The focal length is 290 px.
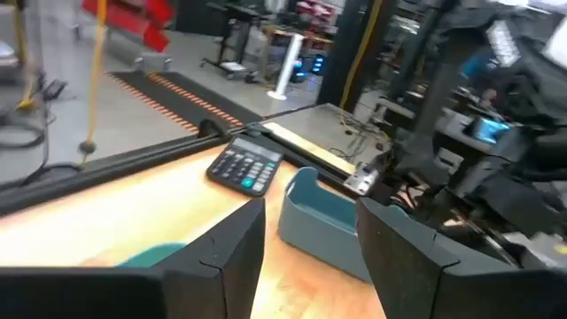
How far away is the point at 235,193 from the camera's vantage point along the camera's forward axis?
524 millimetres

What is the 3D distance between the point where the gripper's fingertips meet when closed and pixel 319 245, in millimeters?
335

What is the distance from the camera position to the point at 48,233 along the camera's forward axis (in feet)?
1.109

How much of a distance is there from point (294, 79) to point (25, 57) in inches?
146.17

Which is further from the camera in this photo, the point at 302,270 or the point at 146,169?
the point at 146,169

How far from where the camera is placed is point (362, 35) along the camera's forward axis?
3840mm

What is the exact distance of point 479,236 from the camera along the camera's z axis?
0.333m

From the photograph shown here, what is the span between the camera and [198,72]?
13.390 feet

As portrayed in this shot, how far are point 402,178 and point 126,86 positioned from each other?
10.055ft

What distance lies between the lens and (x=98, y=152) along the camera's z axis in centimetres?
183.7

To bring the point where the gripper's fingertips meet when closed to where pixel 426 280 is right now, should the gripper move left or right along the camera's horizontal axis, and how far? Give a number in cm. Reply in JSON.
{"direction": "right", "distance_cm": 2.1}

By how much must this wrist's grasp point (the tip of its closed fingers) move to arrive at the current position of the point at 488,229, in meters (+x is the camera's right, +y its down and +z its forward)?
(0.221, 0.057, 0.214)

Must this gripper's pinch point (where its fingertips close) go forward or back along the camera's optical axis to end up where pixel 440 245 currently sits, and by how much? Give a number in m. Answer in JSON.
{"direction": "back", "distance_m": 0.040}

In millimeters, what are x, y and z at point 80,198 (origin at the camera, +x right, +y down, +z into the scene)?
(-288, 51, 398)

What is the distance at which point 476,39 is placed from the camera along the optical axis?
0.498 metres

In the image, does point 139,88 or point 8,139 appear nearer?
point 8,139

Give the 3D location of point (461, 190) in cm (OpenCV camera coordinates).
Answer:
(21.0, 3.3, 34.1)

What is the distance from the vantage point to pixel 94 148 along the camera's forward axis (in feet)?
4.351

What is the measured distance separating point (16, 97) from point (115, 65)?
139.8 centimetres

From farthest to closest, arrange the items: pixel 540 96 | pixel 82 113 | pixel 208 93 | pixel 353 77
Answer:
1. pixel 353 77
2. pixel 208 93
3. pixel 82 113
4. pixel 540 96

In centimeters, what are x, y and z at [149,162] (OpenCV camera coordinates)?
(-24.0, 0.1, 50.3)

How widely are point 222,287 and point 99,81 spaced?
3356 millimetres

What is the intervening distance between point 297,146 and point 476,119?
2.048ft

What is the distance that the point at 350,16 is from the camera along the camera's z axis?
380.5 cm

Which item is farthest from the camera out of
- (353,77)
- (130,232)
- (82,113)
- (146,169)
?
(353,77)

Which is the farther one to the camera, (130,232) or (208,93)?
(208,93)

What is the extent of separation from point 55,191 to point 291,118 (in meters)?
3.291
